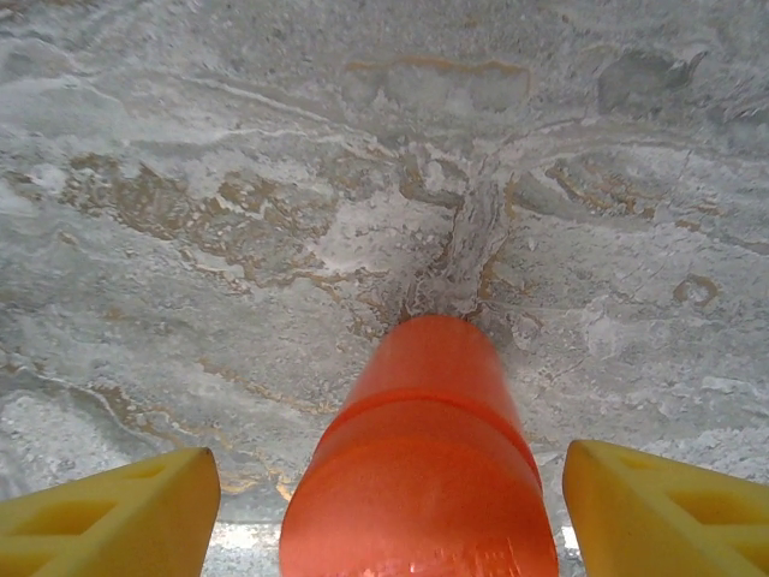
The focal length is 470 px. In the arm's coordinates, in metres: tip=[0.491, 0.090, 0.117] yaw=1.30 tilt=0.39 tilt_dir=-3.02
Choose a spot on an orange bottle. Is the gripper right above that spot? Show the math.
Orange bottle: at (421, 446)
Where the gripper would land: (391, 466)
Error right in the picture ≈ 0.007 m
Error up in the picture ≈ 0.010 m
Picture right, in the arm's axes = (cos(yaw), sin(yaw)) = (cos(1.30), sin(1.30)) = (0.267, 0.964)
Picture up, in the arm's axes = (-sin(yaw), cos(yaw)) = (-0.964, 0.267)
Move = error right × picture right + error up × picture up = 0.007 × (0.267, 0.964) + 0.010 × (-0.964, 0.267) = (-0.008, 0.009) m
Target = tip + move = (0.491, 0.090) + (-0.008, 0.009) = (0.483, 0.099) m
Distance to move = √((-0.008)² + 0.009²) = 0.012 m
Lined up (within 0.02 m)? 0.012 < 0.02, so yes
